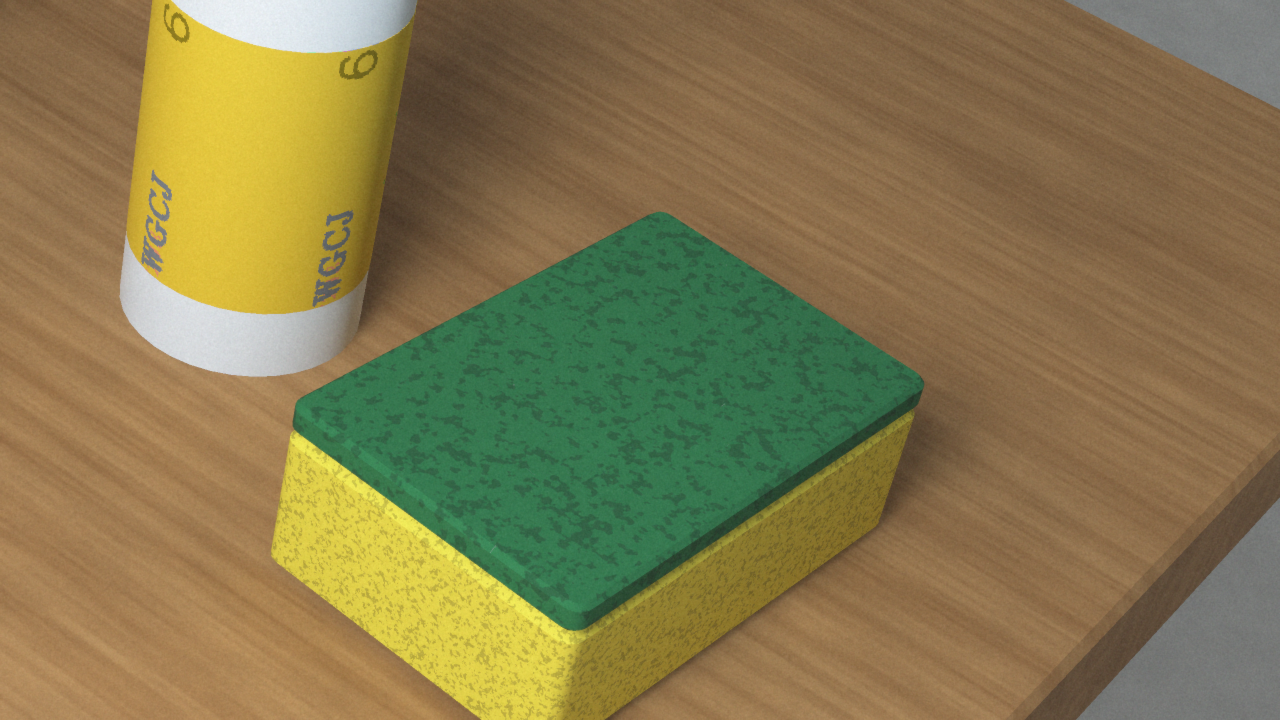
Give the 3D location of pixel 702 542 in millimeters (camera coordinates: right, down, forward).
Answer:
(10, 30, 469)

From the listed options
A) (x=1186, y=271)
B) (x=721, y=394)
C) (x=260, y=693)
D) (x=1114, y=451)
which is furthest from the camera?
(x=1186, y=271)

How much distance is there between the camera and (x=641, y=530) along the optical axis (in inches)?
18.25

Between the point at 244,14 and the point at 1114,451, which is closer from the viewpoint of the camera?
the point at 244,14

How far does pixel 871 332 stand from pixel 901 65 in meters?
0.113

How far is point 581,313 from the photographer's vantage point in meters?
0.508

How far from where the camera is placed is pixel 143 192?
0.521m

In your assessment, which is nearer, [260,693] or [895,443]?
[260,693]

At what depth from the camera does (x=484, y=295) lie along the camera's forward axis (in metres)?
0.569

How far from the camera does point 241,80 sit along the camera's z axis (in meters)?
0.493

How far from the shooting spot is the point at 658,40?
0.663 meters

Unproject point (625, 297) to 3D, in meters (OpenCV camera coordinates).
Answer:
(-0.003, -0.011, 0.515)

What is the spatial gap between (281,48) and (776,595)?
0.132 metres

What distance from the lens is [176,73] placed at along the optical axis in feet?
1.641

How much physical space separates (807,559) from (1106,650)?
66 millimetres

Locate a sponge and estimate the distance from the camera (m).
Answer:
[591,473], 0.473 m

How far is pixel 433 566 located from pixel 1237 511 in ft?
0.645

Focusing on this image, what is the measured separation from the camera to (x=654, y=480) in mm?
475
